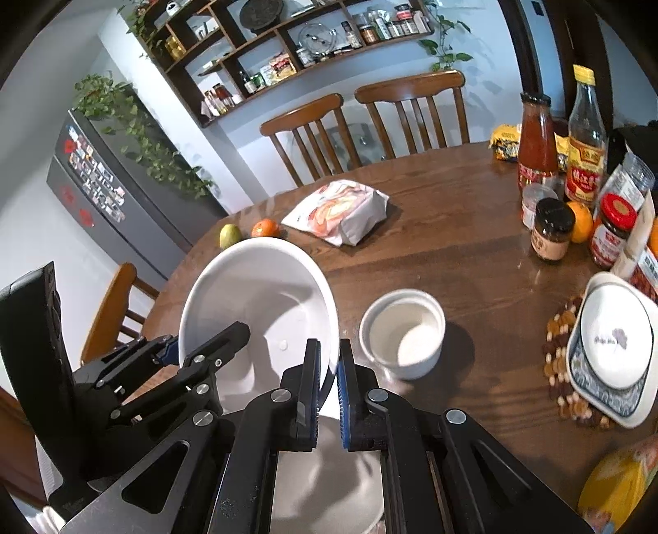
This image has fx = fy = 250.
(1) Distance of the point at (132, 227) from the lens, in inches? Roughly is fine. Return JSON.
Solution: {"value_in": 46}
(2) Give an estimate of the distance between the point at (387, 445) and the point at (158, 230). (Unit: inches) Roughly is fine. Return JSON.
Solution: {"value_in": 60}
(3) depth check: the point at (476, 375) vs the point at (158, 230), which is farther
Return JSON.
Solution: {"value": "point at (158, 230)"}
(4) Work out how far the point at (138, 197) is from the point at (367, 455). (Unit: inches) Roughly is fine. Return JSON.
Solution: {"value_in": 58}
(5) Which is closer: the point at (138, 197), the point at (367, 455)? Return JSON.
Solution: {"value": "point at (367, 455)"}
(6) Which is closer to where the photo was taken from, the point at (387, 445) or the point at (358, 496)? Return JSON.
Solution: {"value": "point at (387, 445)"}
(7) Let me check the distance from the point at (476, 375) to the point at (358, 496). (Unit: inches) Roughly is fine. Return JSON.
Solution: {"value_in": 7}
